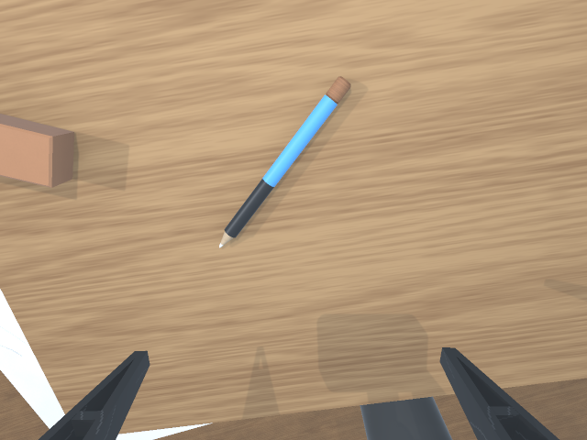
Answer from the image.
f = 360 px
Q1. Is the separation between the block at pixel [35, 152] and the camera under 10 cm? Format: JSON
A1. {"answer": false}

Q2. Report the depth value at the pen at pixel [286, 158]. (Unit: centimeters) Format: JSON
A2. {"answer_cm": 20.3}

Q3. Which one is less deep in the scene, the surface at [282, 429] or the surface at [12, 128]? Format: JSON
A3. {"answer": "surface at [12, 128]"}

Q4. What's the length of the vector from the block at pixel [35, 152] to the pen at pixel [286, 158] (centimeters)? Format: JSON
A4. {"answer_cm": 13.3}

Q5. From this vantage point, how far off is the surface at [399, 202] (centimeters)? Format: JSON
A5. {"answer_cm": 22.2}

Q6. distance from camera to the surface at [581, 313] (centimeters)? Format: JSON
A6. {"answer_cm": 25.2}

